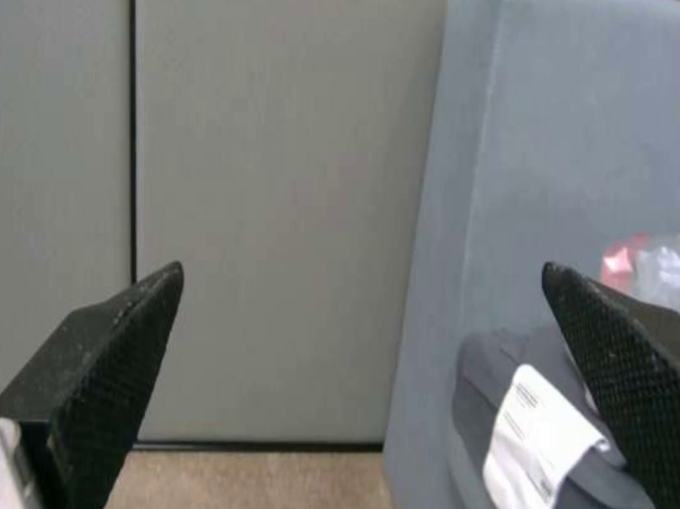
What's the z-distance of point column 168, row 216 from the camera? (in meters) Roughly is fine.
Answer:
0.56 meters, roughly.
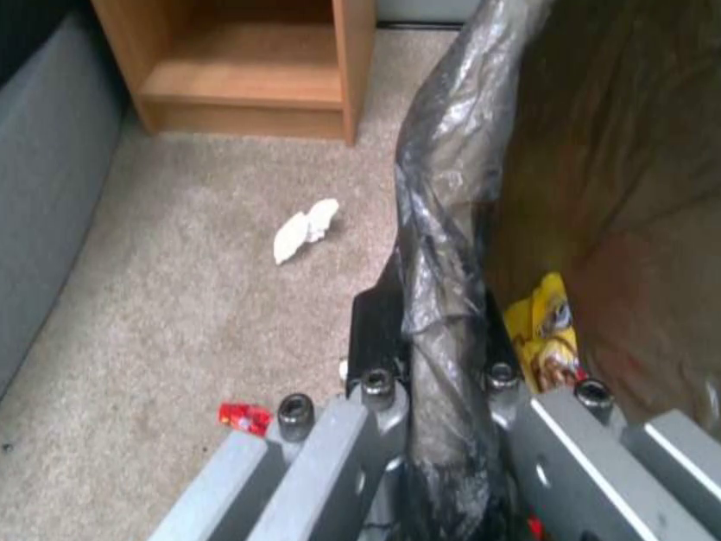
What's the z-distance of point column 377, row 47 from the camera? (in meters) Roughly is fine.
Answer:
0.95 meters, roughly.
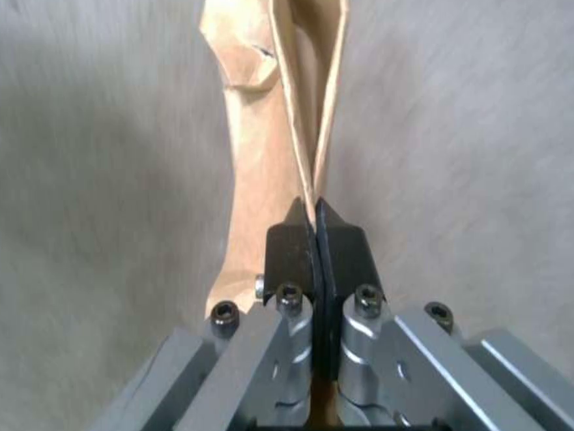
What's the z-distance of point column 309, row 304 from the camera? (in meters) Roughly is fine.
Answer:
0.09 meters, roughly.
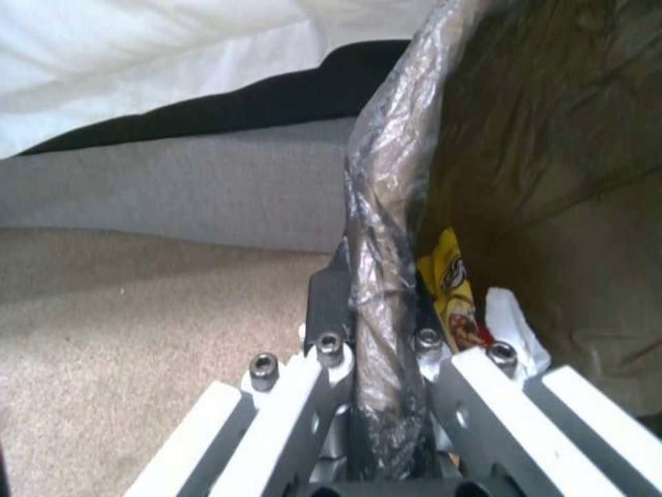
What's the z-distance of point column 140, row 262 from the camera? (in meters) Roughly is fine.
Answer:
0.54 meters, roughly.
